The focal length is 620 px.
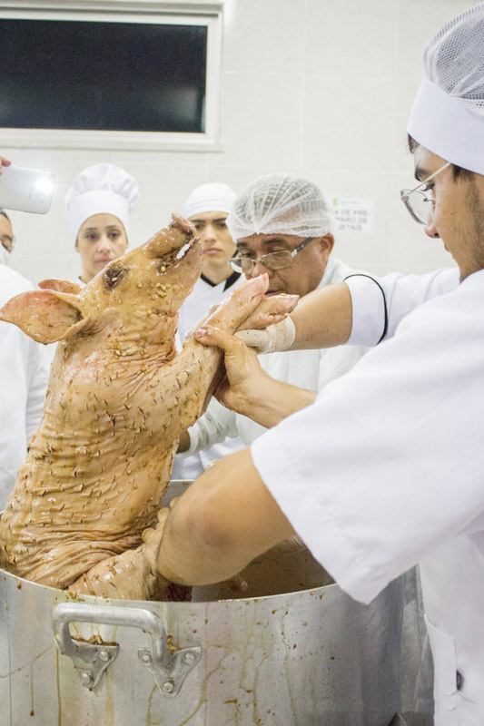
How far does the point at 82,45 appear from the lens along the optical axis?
321 cm

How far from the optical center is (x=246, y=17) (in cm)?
313

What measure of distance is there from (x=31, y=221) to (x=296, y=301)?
97.0 inches

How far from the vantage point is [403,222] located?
3279 mm

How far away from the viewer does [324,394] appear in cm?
59

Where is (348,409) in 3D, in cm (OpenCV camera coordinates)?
(10, 4, 56)

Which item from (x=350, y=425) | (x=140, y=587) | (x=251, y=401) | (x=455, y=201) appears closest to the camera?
(x=350, y=425)

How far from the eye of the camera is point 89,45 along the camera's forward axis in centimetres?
321

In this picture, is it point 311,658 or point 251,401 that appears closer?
point 311,658

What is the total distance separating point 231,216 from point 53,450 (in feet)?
3.67

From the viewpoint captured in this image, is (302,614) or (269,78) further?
(269,78)

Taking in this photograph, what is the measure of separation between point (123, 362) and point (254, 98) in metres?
2.61

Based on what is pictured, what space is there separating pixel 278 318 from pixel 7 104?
9.20 ft

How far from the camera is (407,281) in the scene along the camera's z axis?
1358mm

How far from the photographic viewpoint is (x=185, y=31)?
317 cm

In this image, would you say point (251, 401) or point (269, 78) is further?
point (269, 78)

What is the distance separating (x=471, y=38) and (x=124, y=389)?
0.64 metres

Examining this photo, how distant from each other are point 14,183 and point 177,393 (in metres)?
0.67

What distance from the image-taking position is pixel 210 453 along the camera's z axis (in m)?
2.24

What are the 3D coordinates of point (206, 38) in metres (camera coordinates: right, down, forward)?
(-0.18, -1.65, 3.16)

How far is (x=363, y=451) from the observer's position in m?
0.55

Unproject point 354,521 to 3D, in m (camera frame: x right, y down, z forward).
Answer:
(0.10, 0.14, 0.55)

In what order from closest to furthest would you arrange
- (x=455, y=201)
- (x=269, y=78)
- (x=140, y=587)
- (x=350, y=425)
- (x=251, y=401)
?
(x=350, y=425)
(x=455, y=201)
(x=140, y=587)
(x=251, y=401)
(x=269, y=78)
